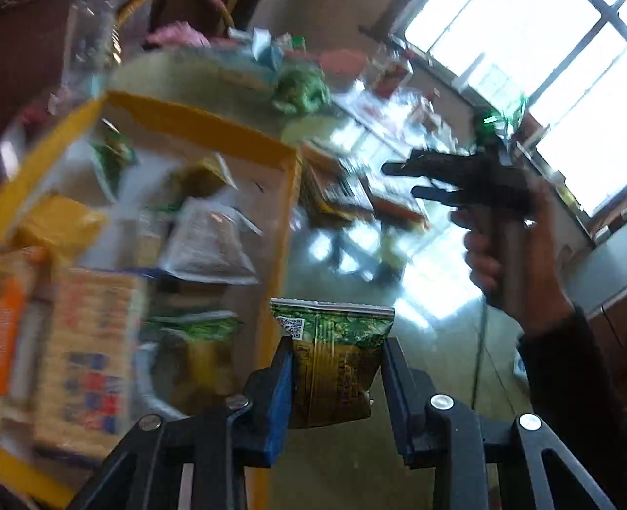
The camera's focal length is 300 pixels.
Question: Give me the depth of the yellow-rimmed tray at <206, 126>.
Answer: 26.1 centimetres

Question: Is the green snack packet at <338, 362> nearer to the point the photo was taken from than the spot at pixel <462, 374>?
Answer: yes

Question: Estimate how far from the lens the spot at pixel <407, 203> is.
Answer: 38.4 centimetres

Question: Camera-to-spot at pixel <515, 76> range?
Answer: 117.2 centimetres

Question: What's the z-distance of the spot at pixel <392, 232> from the camera?
Answer: 38.2 centimetres

Question: Using depth, how far is the spot at pixel <392, 232> from the yellow-rimmed tray at <206, 126>?
Answer: 25.9 centimetres

Question: Compared to the spot at pixel <375, 334>, how much farther from the lens is the spot at pixel <221, 147>?
Answer: 16.9 centimetres

